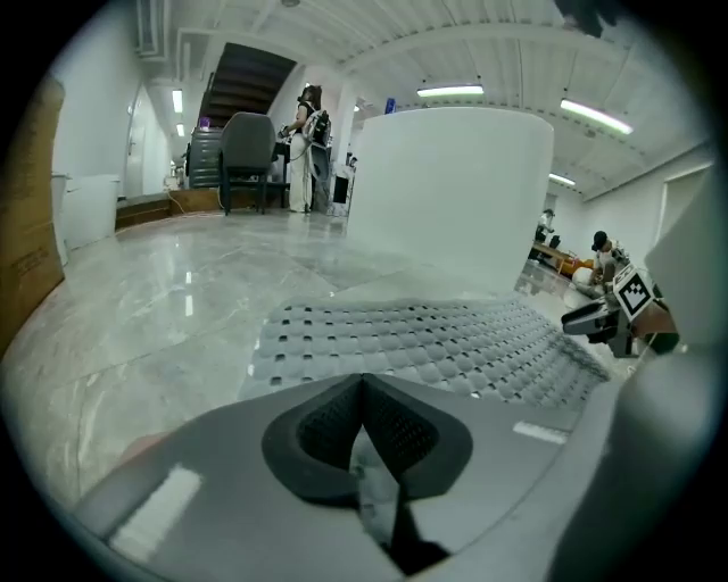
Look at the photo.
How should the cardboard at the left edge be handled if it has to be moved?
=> Hold it with a steady, gentle grip so that it doesn't bend or tear.
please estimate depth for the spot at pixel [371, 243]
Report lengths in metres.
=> 0.742 m
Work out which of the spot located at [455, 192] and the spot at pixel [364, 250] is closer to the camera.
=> the spot located at [455, 192]
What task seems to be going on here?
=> A gripper is being held near a grey mat with a pattern of holes on the floor, but the exact task isn't clear.
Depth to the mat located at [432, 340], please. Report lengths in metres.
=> 0.228 m
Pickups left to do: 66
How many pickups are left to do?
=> There are 66 pickups left to do.
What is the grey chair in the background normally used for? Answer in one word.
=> Sitting
